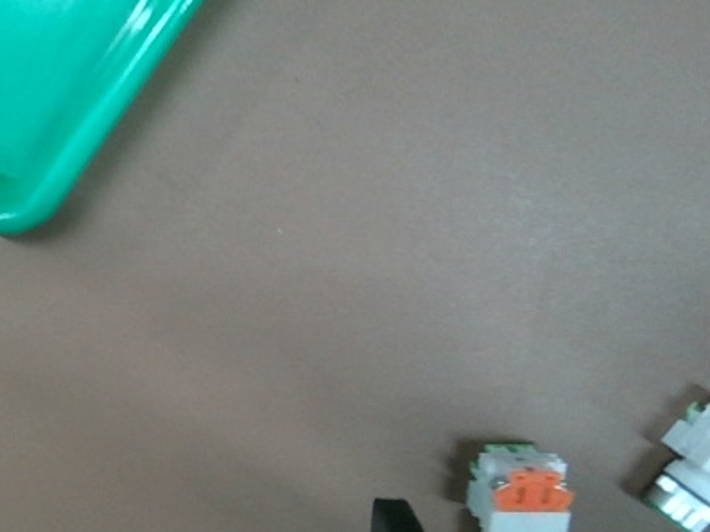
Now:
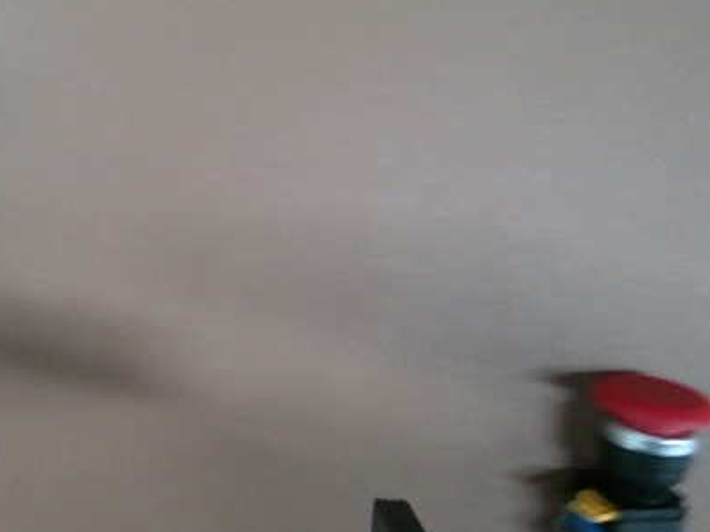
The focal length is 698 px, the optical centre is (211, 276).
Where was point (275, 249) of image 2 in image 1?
[687, 98]
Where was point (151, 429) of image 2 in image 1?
[542, 212]
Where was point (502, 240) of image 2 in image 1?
out of view
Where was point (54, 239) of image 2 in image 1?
[532, 39]
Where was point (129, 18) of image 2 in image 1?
out of view
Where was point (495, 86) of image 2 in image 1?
out of view
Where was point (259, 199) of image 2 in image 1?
[692, 55]
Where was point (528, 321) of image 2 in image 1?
out of view
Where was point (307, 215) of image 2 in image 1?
out of view
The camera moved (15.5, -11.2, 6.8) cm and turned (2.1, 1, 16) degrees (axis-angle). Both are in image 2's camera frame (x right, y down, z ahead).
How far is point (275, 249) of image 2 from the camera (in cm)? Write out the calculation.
Match in image 1: (687, 98)
Lens distortion: small
With the camera's turn undone = (687, 98) rotated by (-2.1, -1, -16) degrees = (602, 7)
Shift in x = 602 - 275 = 327 px
Pixels from centre = 602 - 211 = 391 px
Depth = (focal length · move right - pixels from centre · move ahead) / shift = (698 · 15.5 - 391 · 6.8) / 327 = (10819 - 2658.8) / 327 = 8160.2 / 327 = 25.0 cm
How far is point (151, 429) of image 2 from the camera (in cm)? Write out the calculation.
Match in image 1: (542, 212)
Lens distortion: small
With the camera's turn undone = (542, 212) rotated by (-2.1, -1, -16) degrees = (499, 152)
Shift in x = 499 - 151 = 348 px
Pixels from centre = 499 - 211 = 288 px
Depth = (focal length · move right - pixels from centre · move ahead) / shift = (698 · 15.5 - 288 · 6.8) / 348 = (10819 - 1958.4) / 348 = 8860.6 / 348 = 25.5 cm
